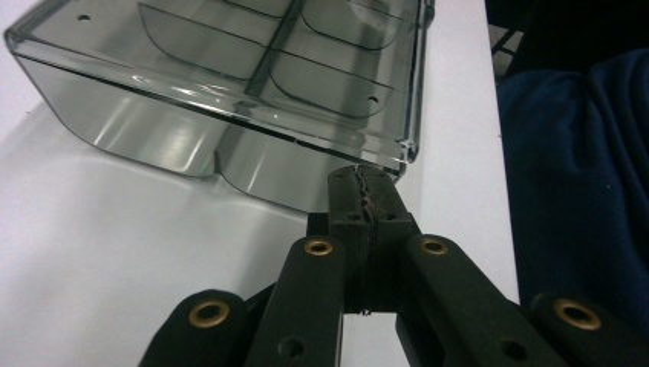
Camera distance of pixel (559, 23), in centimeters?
About 32.6 centimeters.
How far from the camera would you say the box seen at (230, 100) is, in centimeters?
Estimated at 10.0 centimeters.
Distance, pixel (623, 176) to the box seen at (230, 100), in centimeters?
They're about 18.6 centimeters apart.
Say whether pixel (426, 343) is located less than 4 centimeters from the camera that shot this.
No
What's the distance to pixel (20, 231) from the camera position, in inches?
It's about 4.4 inches away.
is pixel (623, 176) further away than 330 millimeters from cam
No
